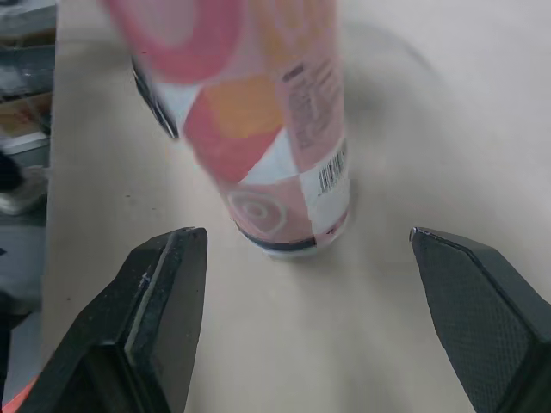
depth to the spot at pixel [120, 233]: 6.7 inches
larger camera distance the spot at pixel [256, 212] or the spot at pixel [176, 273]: The spot at pixel [256, 212]
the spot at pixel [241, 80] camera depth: 3.3 inches
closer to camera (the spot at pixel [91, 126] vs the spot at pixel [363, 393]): The spot at pixel [363, 393]
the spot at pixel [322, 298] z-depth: 5.8 inches
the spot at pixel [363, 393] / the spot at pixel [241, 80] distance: 4.5 inches
